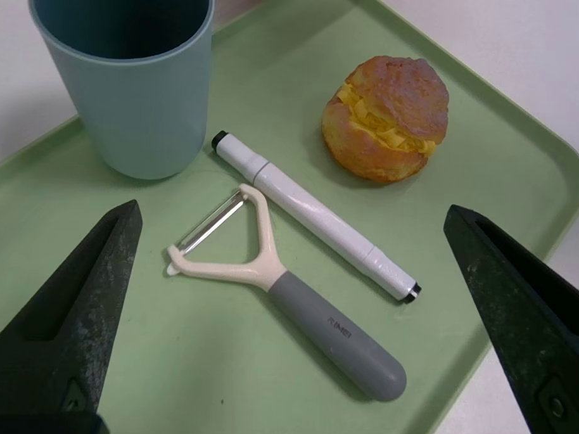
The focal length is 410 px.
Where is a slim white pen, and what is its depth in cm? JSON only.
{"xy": [260, 172], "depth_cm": 24.8}
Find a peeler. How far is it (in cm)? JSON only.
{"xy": [361, 358], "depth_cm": 20.5}
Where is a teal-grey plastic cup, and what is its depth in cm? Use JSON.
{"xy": [127, 45], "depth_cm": 22.3}
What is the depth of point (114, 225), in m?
0.108
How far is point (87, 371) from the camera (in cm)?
8.2
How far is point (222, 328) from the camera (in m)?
0.223
